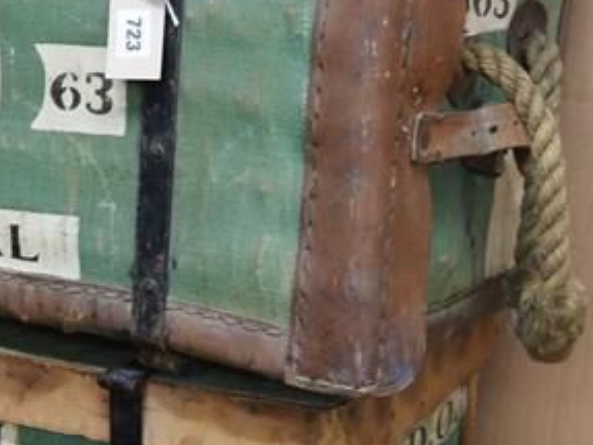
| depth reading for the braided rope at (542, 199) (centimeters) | 168 |
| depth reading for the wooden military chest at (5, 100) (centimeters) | 171 |
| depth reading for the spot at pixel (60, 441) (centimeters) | 175 |
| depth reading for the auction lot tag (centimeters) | 161 |
